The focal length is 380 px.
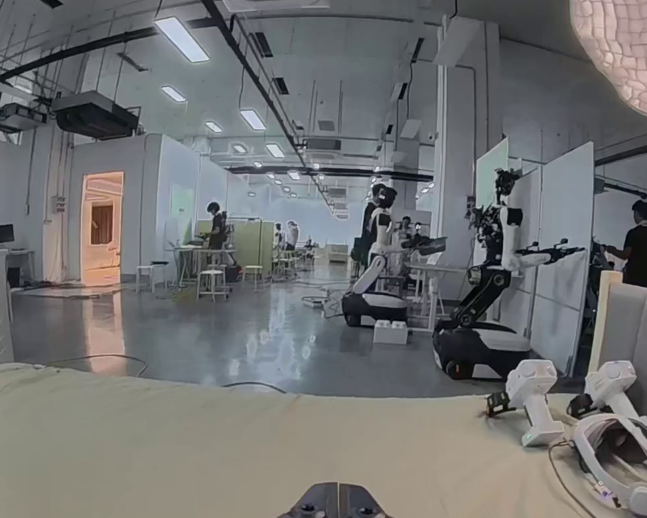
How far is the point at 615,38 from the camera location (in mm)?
894

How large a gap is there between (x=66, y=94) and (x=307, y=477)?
8171 mm

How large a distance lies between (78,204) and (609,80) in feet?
26.07

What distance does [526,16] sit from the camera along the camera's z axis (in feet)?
15.53

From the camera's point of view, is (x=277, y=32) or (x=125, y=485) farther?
(x=277, y=32)

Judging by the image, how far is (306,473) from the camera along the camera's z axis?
0.57m

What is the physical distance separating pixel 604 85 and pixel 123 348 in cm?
874.7

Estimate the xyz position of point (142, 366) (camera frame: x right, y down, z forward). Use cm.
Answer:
(-132.8, 73.3, 246.3)

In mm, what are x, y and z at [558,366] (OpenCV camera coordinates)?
(1800, 762, 2426)

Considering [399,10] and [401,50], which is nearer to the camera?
[399,10]

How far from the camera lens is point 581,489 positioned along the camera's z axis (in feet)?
1.55

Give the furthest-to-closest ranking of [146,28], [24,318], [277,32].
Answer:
[277,32] > [146,28] > [24,318]

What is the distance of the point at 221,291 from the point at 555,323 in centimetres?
453.8

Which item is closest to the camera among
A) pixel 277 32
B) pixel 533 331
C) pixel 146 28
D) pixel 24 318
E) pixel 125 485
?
pixel 125 485

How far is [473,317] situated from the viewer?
2.56m

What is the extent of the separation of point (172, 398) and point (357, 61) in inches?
282.12

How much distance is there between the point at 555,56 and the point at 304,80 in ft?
15.96

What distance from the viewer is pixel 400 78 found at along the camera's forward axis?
6685 mm

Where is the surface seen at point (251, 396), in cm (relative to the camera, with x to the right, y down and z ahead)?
(-18.8, 34.5, 90.3)

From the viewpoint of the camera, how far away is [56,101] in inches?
212.41

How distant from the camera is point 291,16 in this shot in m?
5.76

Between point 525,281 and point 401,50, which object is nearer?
point 525,281

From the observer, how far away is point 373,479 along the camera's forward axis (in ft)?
1.84
